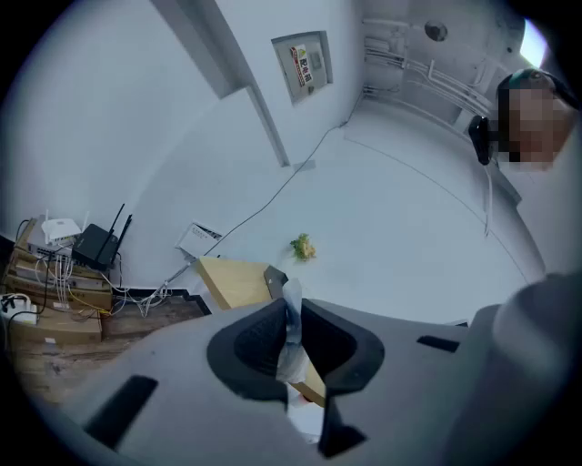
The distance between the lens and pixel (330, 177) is 107.6 centimetres.
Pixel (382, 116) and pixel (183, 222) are 211.7 centimetres apart.
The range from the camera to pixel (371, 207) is 91.2 centimetres.
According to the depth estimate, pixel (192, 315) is 87.6 centimetres from the camera.
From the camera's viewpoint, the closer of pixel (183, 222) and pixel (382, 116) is pixel (183, 222).
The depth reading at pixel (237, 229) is 110.7 centimetres.
